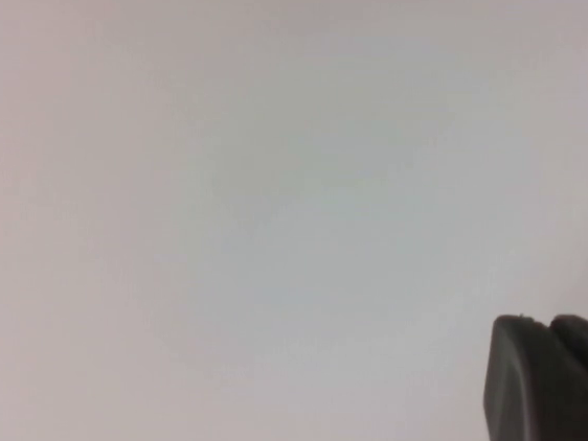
From where this photo was taken, how far away is pixel (419, 205)? Reply in plain English.
Answer:
45.9cm or so.
What is the distance between the camera and pixel (126, 387)? Reply in plain English.
Answer:
It's 50.2cm away.
Quick one: pixel (427, 36) or pixel (561, 417), which is farther out from the camera? Reply in plain English.
Answer:
It would be pixel (427, 36).
How much distance separates the camera from pixel (38, 177)? Reply in plain English.
Answer:
About 45.3cm from the camera.
